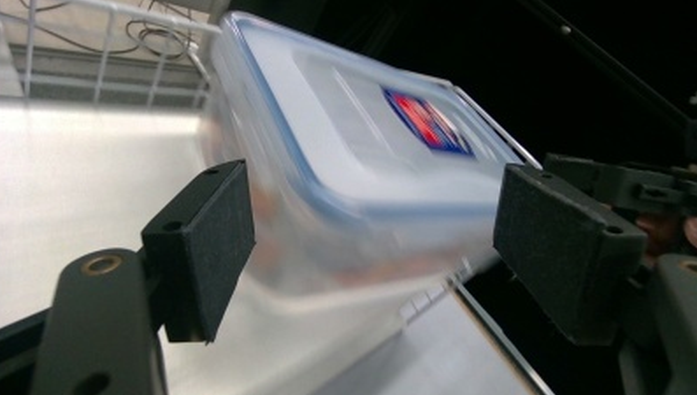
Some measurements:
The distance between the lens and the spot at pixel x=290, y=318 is 39.4 cm.
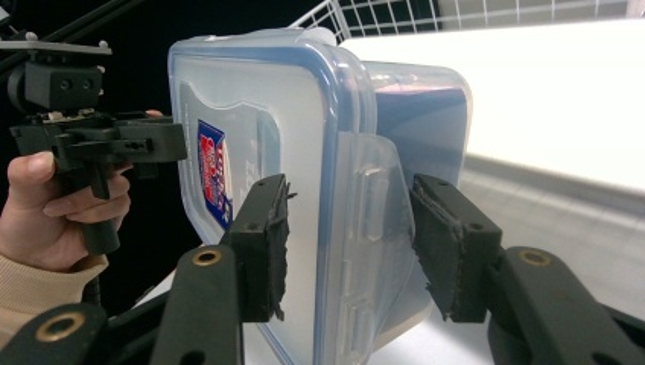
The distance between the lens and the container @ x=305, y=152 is 10.2 cm.
